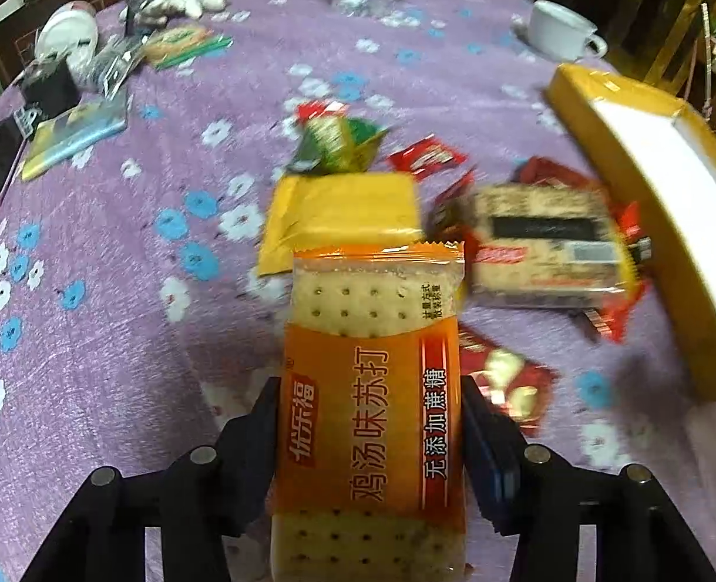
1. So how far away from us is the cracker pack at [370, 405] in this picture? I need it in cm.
Somewhere near 10.0 cm.
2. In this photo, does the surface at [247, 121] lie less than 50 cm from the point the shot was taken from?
Yes
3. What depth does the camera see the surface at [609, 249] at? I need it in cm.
It's roughly 15.0 cm from the lens.
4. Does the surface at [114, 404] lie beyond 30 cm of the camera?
No
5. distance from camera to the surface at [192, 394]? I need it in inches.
Somewhere near 5.6 in.
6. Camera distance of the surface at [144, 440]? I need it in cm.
Around 13.0 cm.
